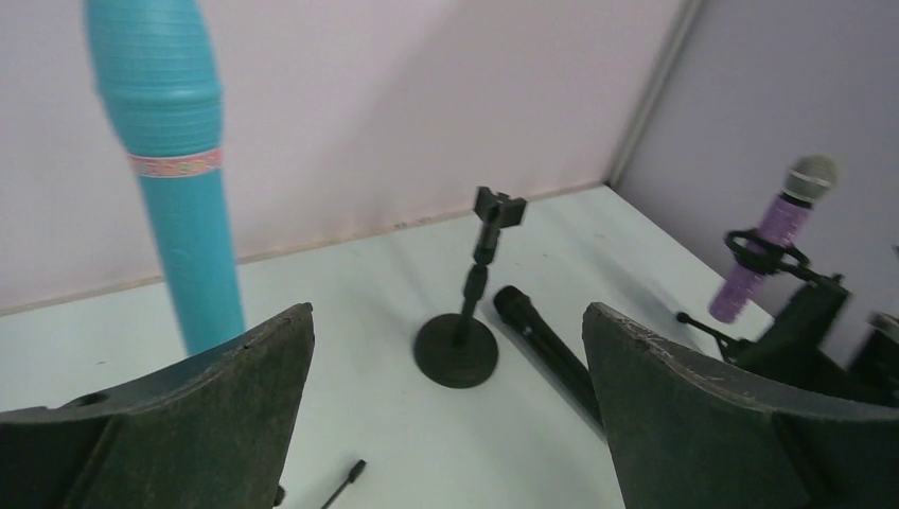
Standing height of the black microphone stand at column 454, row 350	24 cm
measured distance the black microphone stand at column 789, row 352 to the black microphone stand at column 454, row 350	35 cm
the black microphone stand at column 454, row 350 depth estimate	57 cm
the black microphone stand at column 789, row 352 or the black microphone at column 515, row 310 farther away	The black microphone
